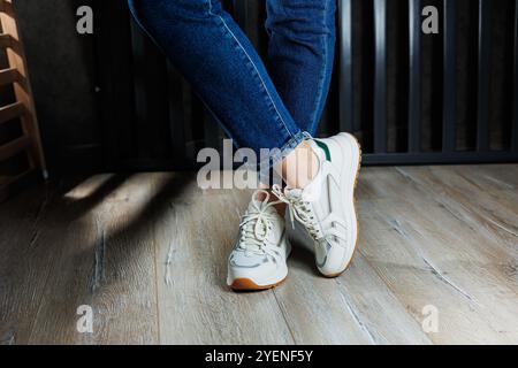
The estimated depth of the gum rubber sole @ [356, 217] from the camera is 1.93 m.
Between the surface at [482, 209] and the white sneaker @ [329, 204], the one closer to the camera is the white sneaker @ [329, 204].
The z-distance from the camera to the cuffed jean hem @ [279, 156] is 1.80 m.
The cuffed jean hem @ [279, 156] and the gum rubber sole @ [356, 217] sit about 0.22 m from each other.
The z-distance from the camera to the surface at [294, 39] is 1.97 m.
